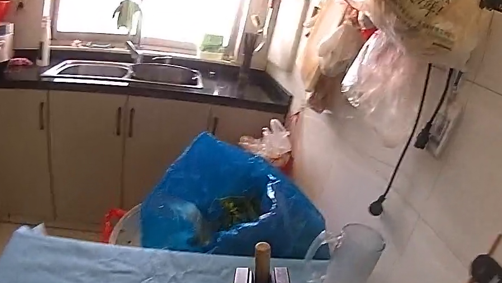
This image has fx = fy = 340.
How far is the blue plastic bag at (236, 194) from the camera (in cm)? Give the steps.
Actual span ≈ 41.5 cm
Opposite edges: (152, 188), (311, 201)
Apparent span = √((311 − 152)² + (201 − 188)²) = 160 px
Depth = focal length × actual span / apparent span = 340 × 41.5 / 160 = 88.2 cm
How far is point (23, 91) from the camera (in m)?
1.204
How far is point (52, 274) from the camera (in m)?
0.498
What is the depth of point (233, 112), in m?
1.488
